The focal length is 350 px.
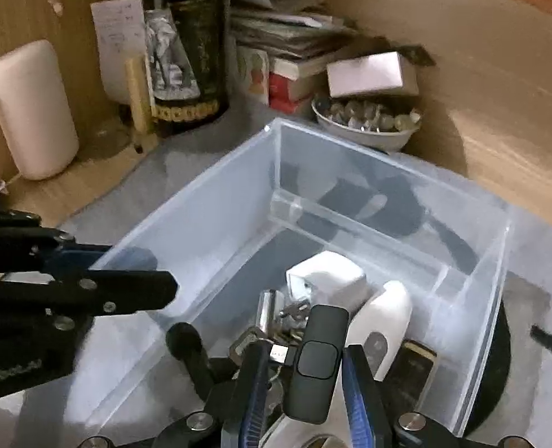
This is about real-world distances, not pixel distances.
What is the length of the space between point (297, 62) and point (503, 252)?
0.794 ft

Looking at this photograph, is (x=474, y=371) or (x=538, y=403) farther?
(x=538, y=403)

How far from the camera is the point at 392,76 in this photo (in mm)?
279

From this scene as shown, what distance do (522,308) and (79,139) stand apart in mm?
510

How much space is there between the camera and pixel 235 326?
199 mm

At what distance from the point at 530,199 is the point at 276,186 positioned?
0.28m

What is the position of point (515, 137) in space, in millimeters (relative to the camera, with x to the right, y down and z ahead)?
(240, -99, 288)

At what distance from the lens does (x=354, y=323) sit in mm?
172

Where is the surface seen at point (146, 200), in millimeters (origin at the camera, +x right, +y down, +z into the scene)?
(-111, -22, 285)

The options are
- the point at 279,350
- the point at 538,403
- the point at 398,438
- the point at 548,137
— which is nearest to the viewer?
the point at 398,438

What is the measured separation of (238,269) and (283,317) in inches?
2.41

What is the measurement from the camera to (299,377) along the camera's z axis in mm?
113

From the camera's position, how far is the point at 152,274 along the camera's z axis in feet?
0.48

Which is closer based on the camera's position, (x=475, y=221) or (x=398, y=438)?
(x=398, y=438)

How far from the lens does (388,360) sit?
0.17 metres

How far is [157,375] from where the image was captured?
0.17 m

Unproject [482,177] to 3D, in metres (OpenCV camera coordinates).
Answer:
(0.225, -0.059, 0.333)

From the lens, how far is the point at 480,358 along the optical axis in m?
0.11

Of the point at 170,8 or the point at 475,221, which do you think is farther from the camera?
the point at 170,8

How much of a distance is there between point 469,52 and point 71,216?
403mm

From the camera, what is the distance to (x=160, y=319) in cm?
20.0

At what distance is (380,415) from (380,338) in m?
0.10

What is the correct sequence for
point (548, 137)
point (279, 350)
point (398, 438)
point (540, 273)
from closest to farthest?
point (398, 438) → point (279, 350) → point (540, 273) → point (548, 137)
